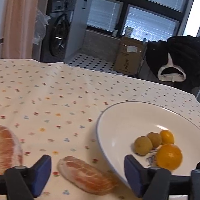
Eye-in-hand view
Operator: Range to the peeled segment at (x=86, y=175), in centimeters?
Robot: 21.1 centimeters
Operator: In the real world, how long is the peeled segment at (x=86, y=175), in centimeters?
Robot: 7.2 centimeters
